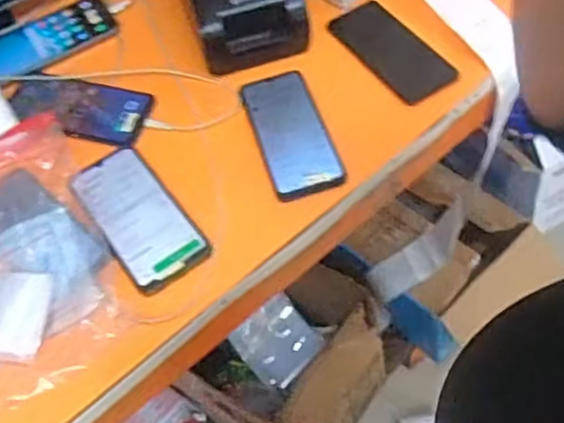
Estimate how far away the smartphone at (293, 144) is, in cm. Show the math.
Edge pixels: (271, 77), (315, 193)
Real size parallel to the image plane ≈ 13.2 cm
Size in the image = √((315 - 271)² + (193 - 77)²) = 124 px
Focal length ≈ 690 px
Depth = focal length · real size / size in the image = 690 · 13.2 / 124 = 73.5 cm
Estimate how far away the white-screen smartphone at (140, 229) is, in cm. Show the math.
Edge pixels: (100, 160), (180, 275)
Real size parallel to the image plane ≈ 13.9 cm
Size in the image = √((180 - 100)² + (275 - 160)²) = 140 px
Depth = focal length · real size / size in the image = 690 · 13.9 / 140 = 68.5 cm
